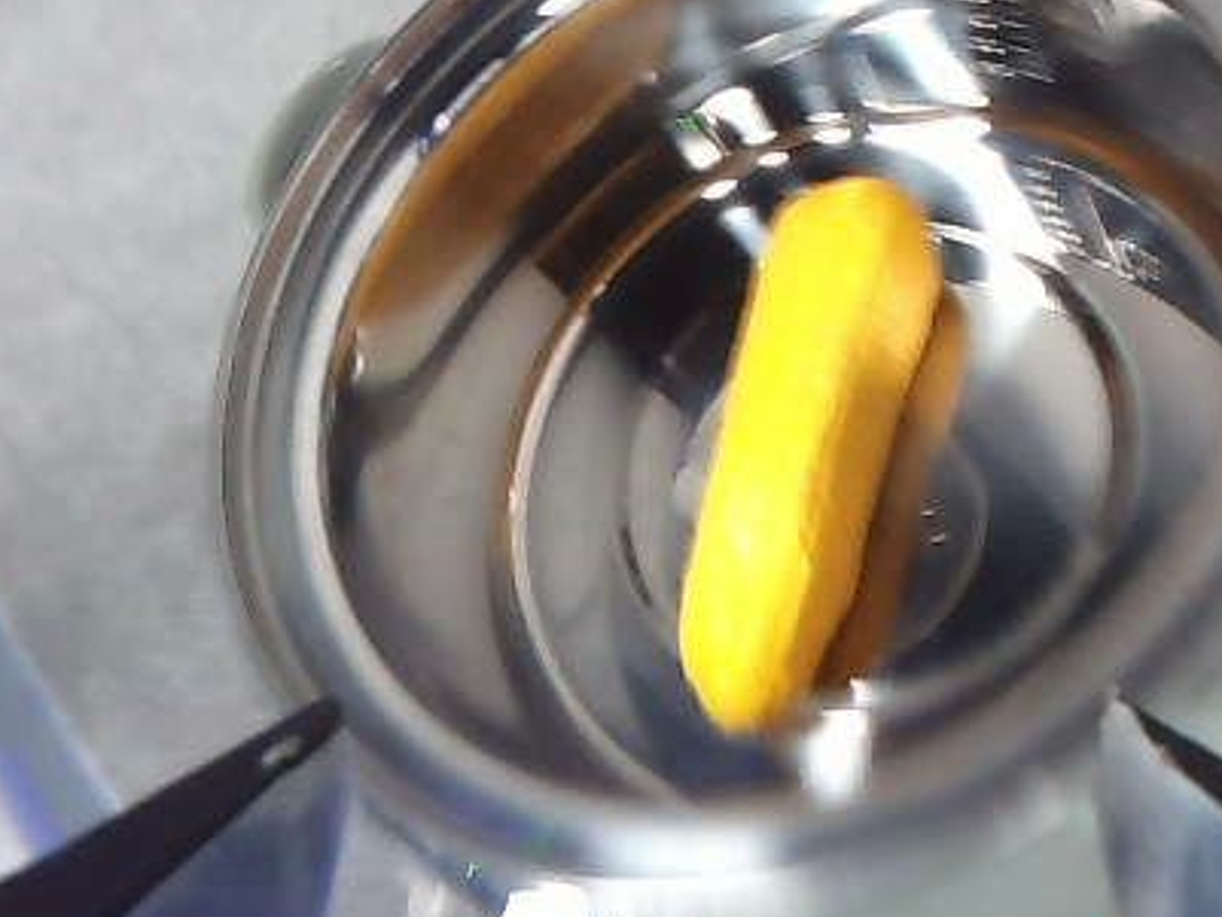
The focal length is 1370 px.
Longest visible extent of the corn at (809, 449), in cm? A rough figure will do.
13

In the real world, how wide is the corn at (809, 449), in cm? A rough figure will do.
4

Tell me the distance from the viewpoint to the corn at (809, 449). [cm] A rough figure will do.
30

